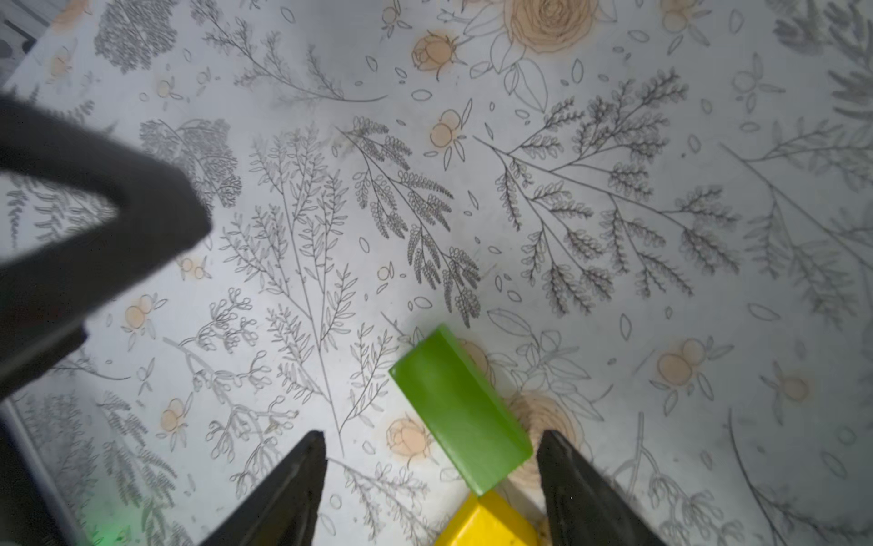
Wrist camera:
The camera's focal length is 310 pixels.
Question: Report fingertip-to-long yellow block located at column 486, row 522 range. No need to be exact.
Answer: 0.06m

Question: Measure the sideways offset of the green block located at column 483, row 438 from the jaws. No need to be exact.
Answer: 0.02m to the right

